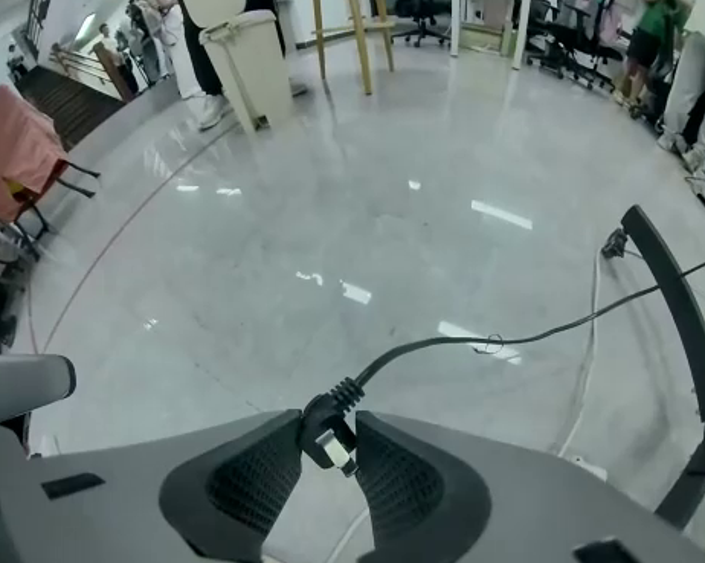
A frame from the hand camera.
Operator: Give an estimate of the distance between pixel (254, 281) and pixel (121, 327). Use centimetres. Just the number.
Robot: 34.6
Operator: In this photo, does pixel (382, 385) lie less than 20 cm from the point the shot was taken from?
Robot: No.
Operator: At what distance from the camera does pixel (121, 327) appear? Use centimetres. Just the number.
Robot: 35.8
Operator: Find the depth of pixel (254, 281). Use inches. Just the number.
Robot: 15.0
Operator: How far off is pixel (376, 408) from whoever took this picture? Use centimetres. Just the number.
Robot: 26.3
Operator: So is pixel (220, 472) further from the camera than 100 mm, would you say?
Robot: No.
